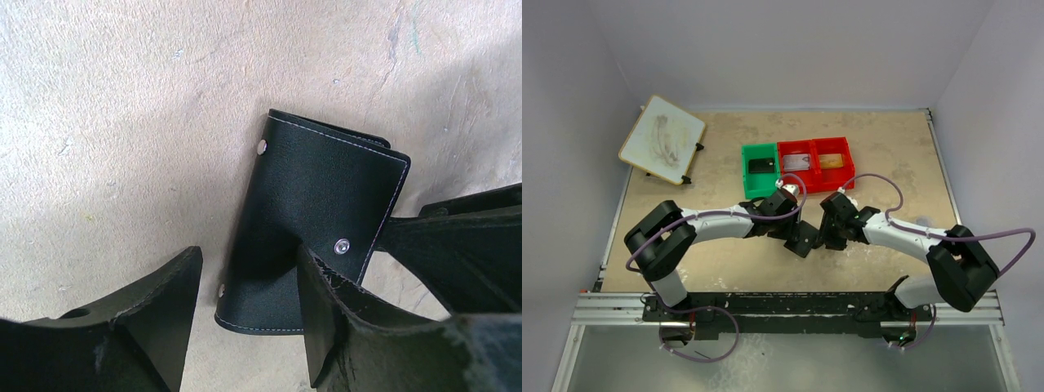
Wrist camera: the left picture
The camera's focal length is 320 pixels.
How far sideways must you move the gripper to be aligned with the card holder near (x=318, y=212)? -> Right 3.3 centimetres.
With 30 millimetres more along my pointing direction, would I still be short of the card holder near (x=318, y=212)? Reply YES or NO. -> NO.
